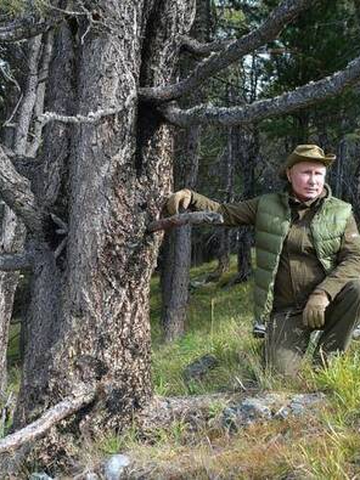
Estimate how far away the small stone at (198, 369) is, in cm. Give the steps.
Opposite edges: (184, 380), (214, 355)
Physical size ~ 34.3 cm
Apparent size = sqrt((214 - 184)**2 + (380 - 355)**2) = 39 px
Focal length ~ 570 px
Distance = focal length * physical size / apparent size = 570 * 34.3 / 39 = 501.3 cm
